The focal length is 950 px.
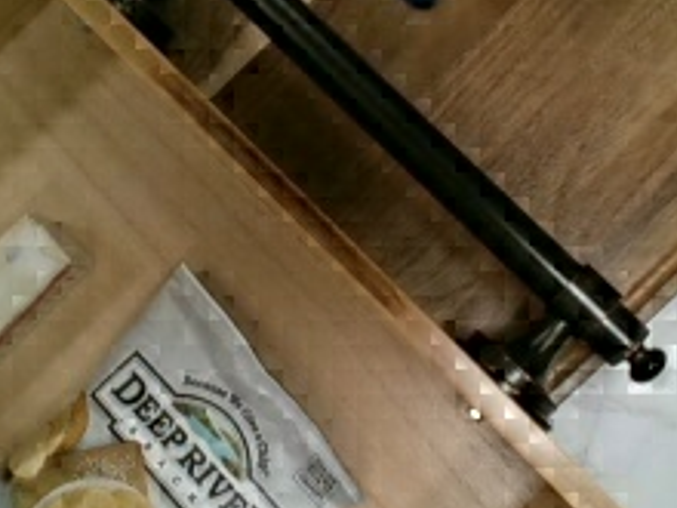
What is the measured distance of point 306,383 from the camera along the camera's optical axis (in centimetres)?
43.5

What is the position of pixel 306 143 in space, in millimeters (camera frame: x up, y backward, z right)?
(54, -460, -16)

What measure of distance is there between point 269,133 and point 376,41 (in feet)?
0.227

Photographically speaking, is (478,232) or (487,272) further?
(487,272)

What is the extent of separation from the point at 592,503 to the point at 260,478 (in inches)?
5.55

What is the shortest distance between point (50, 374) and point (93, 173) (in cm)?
9.6

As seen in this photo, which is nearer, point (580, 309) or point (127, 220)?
point (580, 309)

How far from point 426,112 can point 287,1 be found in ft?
0.312

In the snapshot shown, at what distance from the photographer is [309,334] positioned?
0.437 m

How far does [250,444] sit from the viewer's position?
40.9 centimetres

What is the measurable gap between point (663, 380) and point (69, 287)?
0.283 m

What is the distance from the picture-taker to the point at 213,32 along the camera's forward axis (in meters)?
0.469

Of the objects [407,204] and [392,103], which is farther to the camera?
[407,204]

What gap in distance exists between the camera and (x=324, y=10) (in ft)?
1.532

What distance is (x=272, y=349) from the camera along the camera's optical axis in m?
0.439

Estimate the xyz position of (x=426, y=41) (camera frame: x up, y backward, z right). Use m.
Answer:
(0.103, -0.457, 0.043)

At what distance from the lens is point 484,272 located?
44.3 cm

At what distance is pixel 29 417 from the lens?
0.451 meters

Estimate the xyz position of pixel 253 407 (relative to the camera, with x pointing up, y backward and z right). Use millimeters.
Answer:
(-67, -415, -37)

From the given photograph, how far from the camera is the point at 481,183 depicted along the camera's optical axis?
14.96 inches

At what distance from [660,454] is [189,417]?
21.9cm
